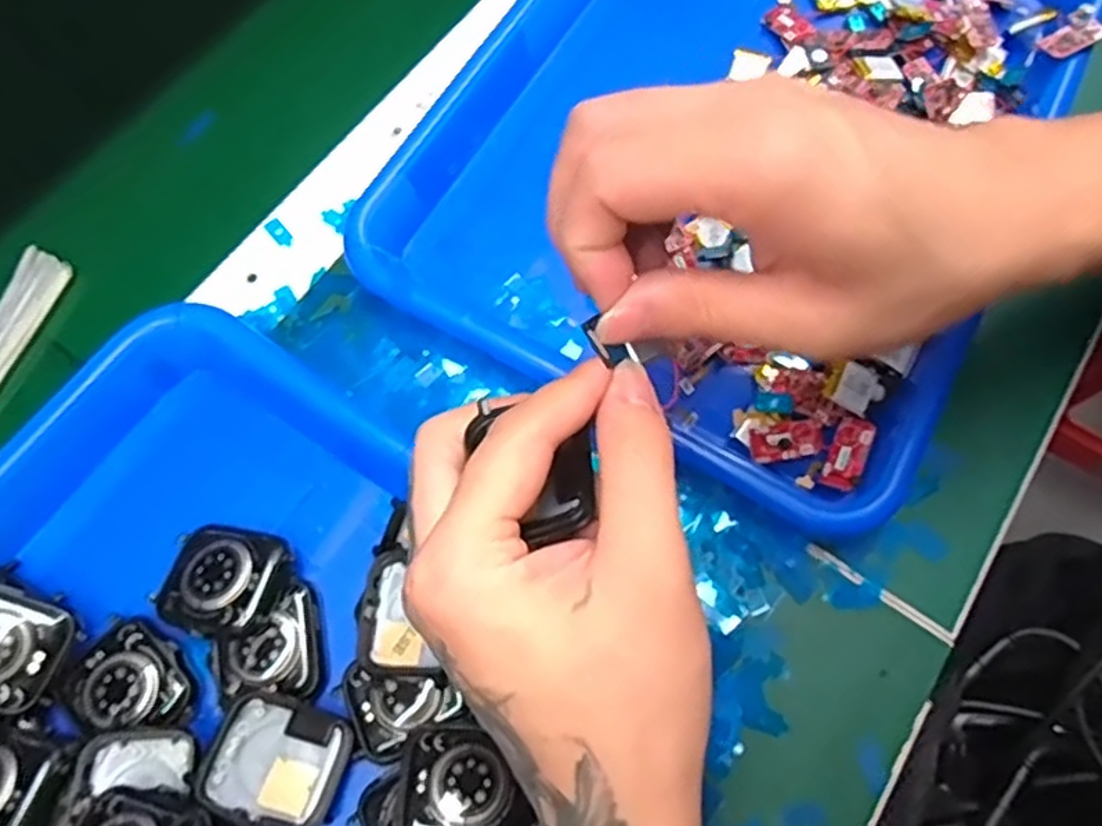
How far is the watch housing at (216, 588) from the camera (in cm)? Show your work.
Endpoints: (164, 582), (291, 581)
Real size ≈ 4.6 cm
Apparent size = √((291 − 164)² + (582 − 581)²) = 127 px
Focal length ≈ 790 px
Distance = focal length × real size ÷ apparent size = 790 × 4.6 ÷ 127 = 28.6 cm
